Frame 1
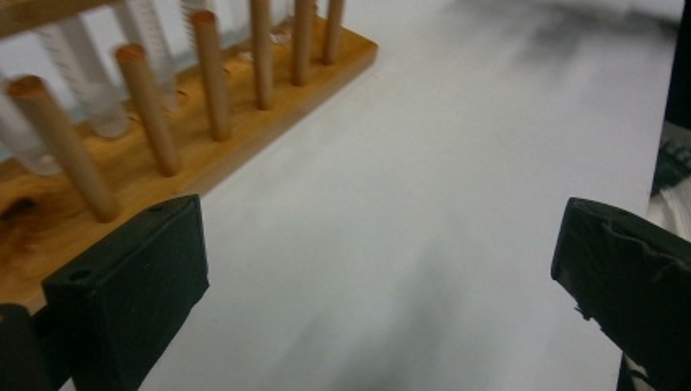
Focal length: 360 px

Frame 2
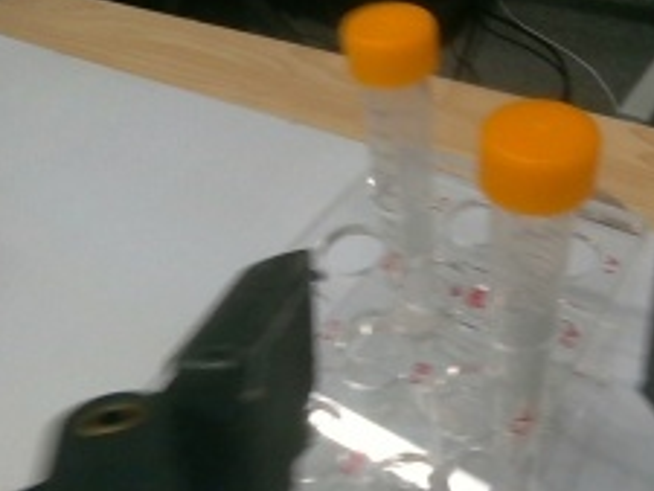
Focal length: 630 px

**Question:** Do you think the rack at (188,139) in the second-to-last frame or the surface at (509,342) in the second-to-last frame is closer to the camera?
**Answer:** surface at (509,342) in the second-to-last frame

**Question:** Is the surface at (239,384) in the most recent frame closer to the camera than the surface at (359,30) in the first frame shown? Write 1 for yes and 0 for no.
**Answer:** 1

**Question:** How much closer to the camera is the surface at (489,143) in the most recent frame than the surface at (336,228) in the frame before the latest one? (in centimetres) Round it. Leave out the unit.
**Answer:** 6

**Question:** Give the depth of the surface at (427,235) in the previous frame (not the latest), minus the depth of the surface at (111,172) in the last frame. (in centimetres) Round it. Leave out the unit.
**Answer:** -17

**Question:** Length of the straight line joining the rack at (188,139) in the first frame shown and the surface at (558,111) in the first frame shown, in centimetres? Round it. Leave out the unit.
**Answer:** 24

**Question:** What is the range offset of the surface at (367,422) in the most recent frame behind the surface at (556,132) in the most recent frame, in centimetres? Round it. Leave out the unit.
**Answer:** 10

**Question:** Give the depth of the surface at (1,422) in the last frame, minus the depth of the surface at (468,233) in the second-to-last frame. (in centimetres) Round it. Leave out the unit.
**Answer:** 6

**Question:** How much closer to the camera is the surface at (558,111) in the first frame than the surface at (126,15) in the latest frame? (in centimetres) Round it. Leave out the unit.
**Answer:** 28

